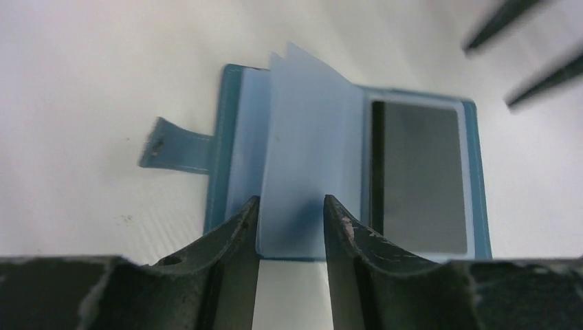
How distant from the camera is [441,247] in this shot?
0.170 m

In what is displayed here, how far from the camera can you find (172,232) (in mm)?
149

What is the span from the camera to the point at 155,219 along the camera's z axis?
0.149 m

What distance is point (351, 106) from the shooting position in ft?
0.557

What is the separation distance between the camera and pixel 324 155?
6.15 inches

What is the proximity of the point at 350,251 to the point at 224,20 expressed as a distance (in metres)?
0.157

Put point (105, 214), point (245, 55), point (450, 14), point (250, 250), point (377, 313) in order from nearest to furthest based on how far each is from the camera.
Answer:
point (377, 313) < point (250, 250) < point (105, 214) < point (245, 55) < point (450, 14)

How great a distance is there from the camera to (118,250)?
0.143 meters

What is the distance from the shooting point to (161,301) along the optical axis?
44 mm

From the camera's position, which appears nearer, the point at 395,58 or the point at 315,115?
the point at 315,115

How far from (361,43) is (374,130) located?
0.192 feet

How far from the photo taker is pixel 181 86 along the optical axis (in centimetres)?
16.4

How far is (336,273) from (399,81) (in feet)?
0.441

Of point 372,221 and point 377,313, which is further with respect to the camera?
point 372,221

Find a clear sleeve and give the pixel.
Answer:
(312, 130)

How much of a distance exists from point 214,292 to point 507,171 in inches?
7.81

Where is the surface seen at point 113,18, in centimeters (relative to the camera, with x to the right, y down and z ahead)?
(-10.3, -8.3, 16.6)

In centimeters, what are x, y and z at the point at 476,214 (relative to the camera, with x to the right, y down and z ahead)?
(10.8, 2.9, 17.7)
